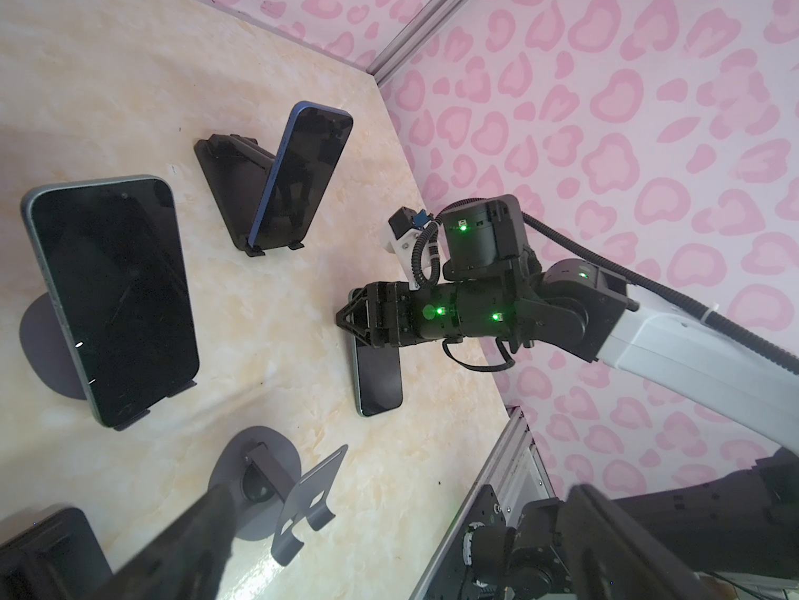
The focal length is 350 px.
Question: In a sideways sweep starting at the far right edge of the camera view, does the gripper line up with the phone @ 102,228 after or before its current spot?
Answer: After

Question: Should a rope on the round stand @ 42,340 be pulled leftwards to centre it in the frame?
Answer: No

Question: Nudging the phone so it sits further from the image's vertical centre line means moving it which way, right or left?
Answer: Left

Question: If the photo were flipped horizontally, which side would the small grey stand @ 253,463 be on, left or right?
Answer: Right

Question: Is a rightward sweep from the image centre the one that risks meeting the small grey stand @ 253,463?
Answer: No

